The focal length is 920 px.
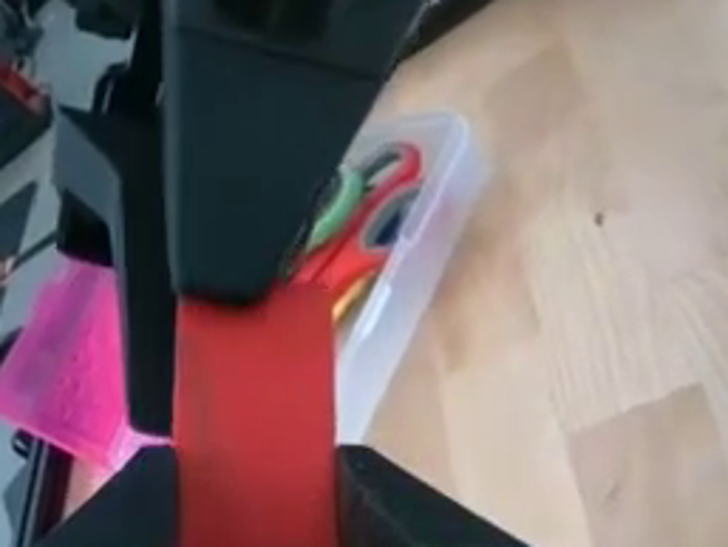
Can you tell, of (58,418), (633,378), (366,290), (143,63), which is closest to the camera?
(143,63)

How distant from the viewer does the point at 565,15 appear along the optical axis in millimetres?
493

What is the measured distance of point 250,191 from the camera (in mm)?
116

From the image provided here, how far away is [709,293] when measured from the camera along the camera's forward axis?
0.352m

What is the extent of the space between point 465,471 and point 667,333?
0.088 meters

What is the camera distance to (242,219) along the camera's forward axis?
0.115 meters

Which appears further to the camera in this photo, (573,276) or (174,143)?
(573,276)

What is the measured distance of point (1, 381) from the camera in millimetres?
543

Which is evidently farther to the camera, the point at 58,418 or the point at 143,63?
the point at 58,418

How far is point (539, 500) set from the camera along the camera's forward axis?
34.1 cm

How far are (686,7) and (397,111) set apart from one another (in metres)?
0.154

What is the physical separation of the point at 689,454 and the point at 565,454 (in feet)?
0.139

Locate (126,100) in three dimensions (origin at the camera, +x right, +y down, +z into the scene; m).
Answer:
(-0.050, -0.037, 0.190)

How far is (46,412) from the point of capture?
1.753ft

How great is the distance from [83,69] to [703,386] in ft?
12.683

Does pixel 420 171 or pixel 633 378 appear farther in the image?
pixel 420 171

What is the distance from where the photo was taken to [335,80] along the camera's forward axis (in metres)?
0.124

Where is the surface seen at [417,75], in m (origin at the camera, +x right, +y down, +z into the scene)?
(0.027, -0.112, 0.545)

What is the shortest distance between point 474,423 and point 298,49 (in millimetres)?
275

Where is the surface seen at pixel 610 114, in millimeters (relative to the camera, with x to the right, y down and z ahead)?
(103, -68, 434)

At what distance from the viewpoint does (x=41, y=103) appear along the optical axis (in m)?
3.765

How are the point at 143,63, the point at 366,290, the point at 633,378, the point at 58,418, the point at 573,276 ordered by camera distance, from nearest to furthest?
the point at 143,63 < the point at 633,378 < the point at 573,276 < the point at 366,290 < the point at 58,418
